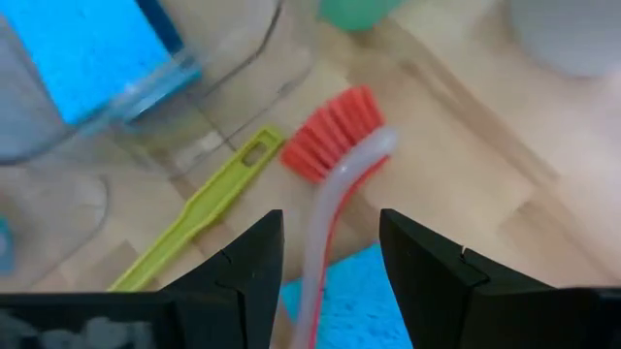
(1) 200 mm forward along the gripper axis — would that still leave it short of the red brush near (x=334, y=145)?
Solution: no
